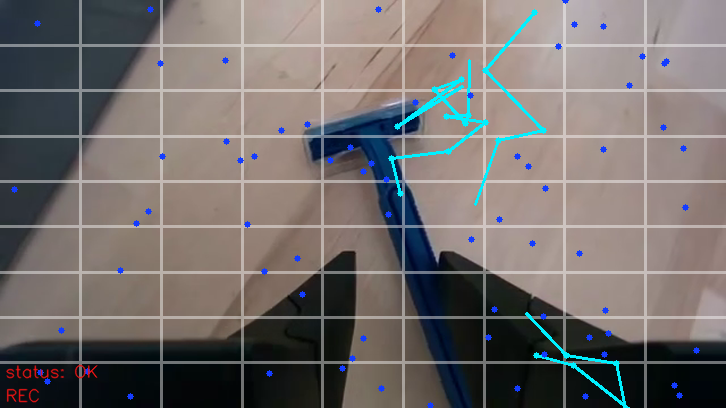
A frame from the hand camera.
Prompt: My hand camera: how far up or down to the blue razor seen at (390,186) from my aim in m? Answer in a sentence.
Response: In the tool frame, the up-or-down offset from the tool line to the blue razor seen at (390,186) is 0.026 m up.

